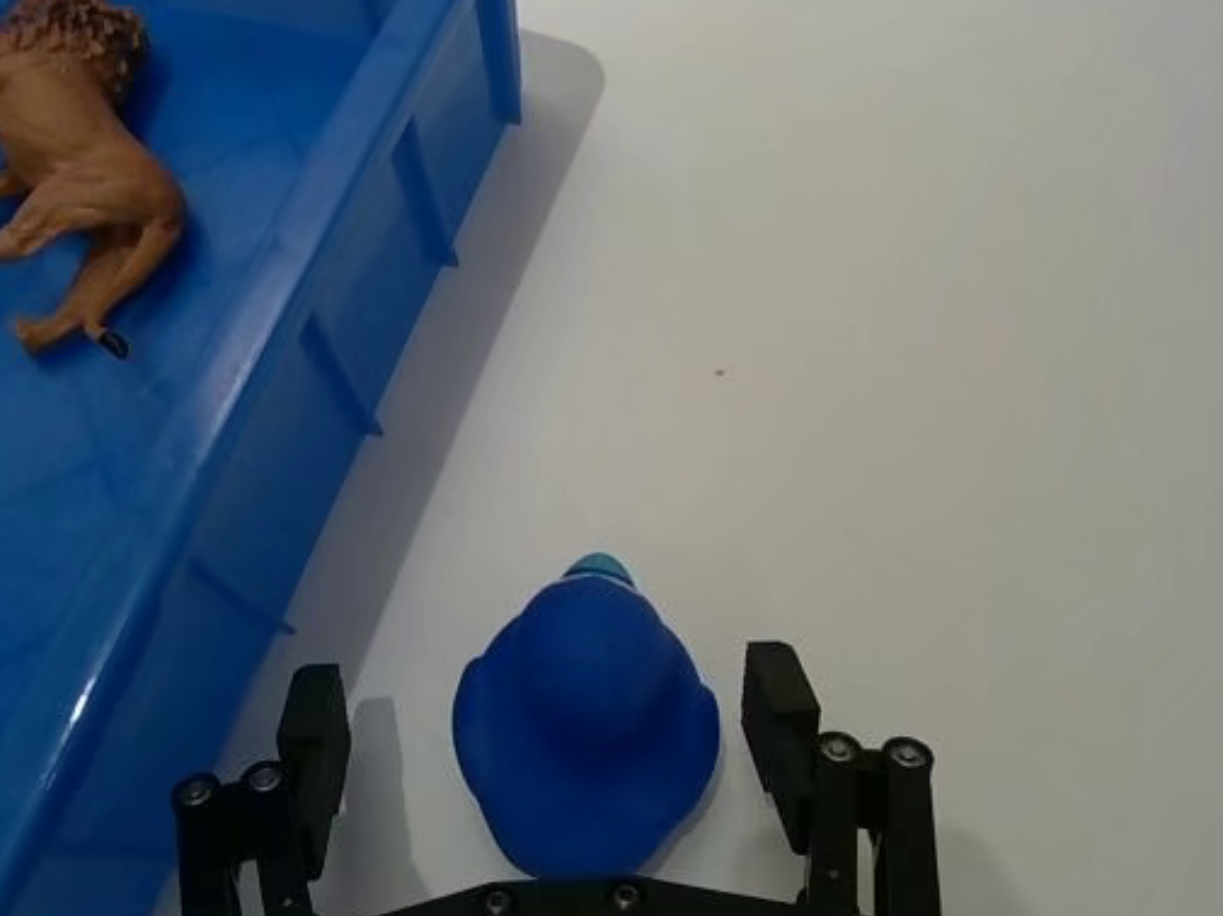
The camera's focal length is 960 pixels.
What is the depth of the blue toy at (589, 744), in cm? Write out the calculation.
True span ≈ 4.6 cm
Edges: (499, 631), (667, 842)
Span in the image = √((667 − 499)² + (842 − 631)²) = 270 px
Distance = focal length × true span ÷ span in the image = 960 × 4.6 ÷ 270 = 16.4 cm
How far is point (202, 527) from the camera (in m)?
0.140
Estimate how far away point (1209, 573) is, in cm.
19.1
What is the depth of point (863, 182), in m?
0.236
